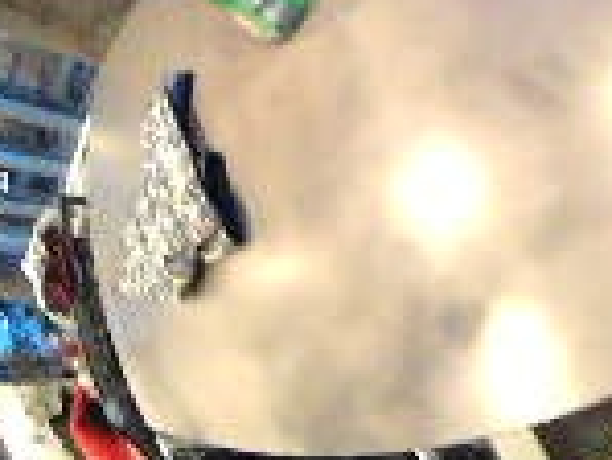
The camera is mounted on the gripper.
Please report the distance between the lens and point 441,211. Report lengths in cm. Answer in JSON.
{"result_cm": 19.1}
Please tell me the depth of point 318,236 as seen from the camera. Report lengths in cm. Answer in JSON.
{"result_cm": 26.0}
Please compute the straight-line distance between point 215,252 and point 453,145. Report lengths in cm. Answer in JSON.
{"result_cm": 25.1}
What is the depth value of point 462,363, in cm? Answer in JSON.
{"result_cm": 18.9}
Point 441,297 is how far from the camera, in cm? Answer in JSON.
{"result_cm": 19.5}
What's the distance from my viewpoint to point 215,252, in cm? Answer in JSON.
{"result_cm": 33.4}
What distance separates point 244,305 from the camera, in cm? Answer in JSON.
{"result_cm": 33.4}
